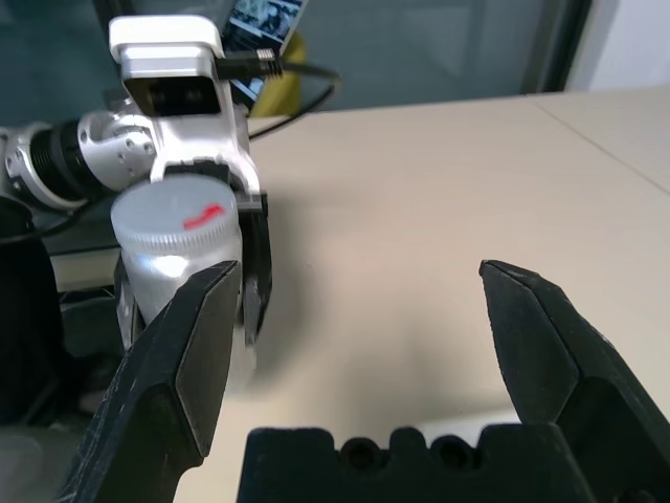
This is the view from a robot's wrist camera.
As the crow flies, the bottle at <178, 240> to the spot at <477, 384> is 0.233 m.
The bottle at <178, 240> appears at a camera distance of 0.173 m.
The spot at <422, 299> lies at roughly 0.368 m from the camera.
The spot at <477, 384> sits 0.297 m from the camera.
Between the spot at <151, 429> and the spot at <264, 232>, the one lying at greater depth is the spot at <264, 232>.
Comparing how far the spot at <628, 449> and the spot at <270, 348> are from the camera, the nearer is the spot at <628, 449>.
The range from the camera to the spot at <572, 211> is 0.455 m.
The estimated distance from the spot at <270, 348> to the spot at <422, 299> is 0.139 m.
